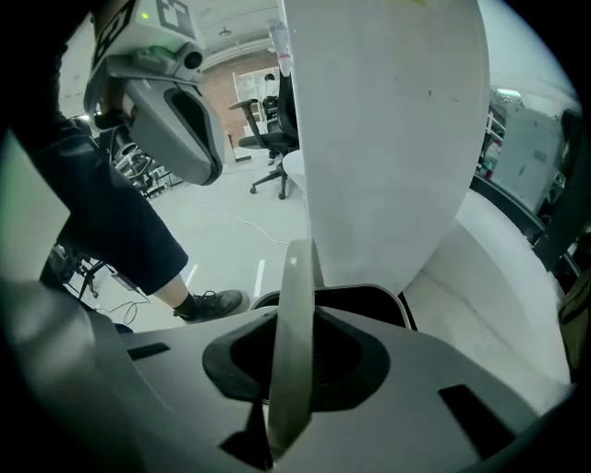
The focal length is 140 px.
- Need depth of the spot at pixel (261, 154) from the camera. No need to be exact.
- 270 centimetres
- So how far away from us is the spot at pixel (224, 248) in this picture? No need to be exact.
- 78 centimetres
- Along the viewing direction, how far away is the spot at pixel (376, 189)? No need to be exact.
- 16 centimetres
